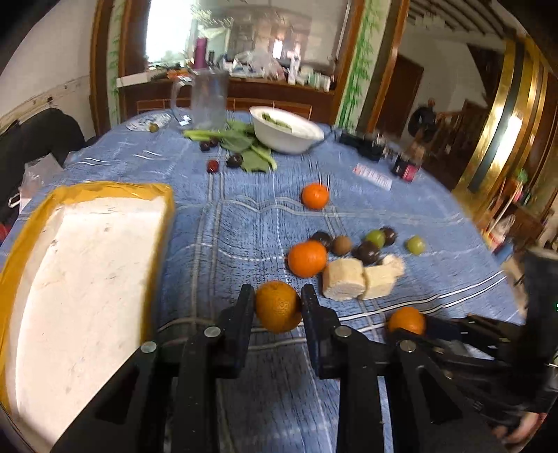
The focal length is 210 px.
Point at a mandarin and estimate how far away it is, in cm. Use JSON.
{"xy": [278, 307], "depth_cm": 11.3}
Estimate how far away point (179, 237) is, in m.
0.192
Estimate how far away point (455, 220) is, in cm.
33.4
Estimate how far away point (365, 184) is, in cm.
36.2
